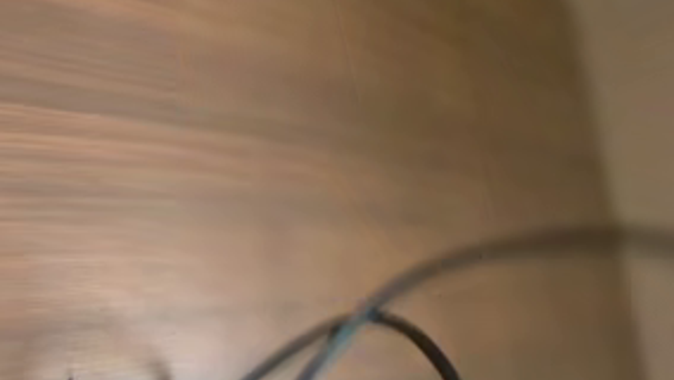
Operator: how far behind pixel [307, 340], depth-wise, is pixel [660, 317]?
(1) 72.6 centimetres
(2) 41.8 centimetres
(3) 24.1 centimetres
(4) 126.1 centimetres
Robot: (2)
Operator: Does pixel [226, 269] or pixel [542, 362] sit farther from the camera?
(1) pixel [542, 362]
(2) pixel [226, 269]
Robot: (1)
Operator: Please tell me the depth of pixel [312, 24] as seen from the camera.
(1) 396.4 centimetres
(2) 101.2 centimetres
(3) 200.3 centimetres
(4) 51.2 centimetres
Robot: (4)
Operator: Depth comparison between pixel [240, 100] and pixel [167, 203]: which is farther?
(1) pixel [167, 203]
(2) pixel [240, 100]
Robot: (2)
